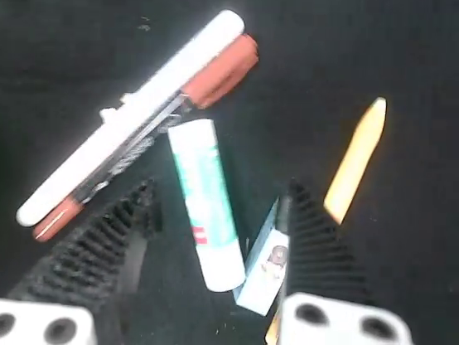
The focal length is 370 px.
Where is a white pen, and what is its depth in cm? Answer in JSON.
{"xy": [137, 117], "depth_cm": 18.3}
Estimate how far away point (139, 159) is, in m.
0.190
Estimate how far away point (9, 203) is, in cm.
19.1
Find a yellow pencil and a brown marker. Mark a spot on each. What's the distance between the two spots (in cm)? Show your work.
Yellow pencil: pixel (355, 158), depth ≈ 18.4 cm
Brown marker: pixel (215, 80), depth ≈ 18.3 cm
Gap across the image ≈ 7.9 cm
Depth gap = 18.4 - 18.3 = 0.1 cm
Total distance = √(gap across the image² + depth gap²) = √(7.9² + 0.1²) = 7.9 cm
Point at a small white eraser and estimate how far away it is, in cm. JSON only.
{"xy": [260, 271], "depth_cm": 17.9}
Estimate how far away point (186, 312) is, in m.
0.196
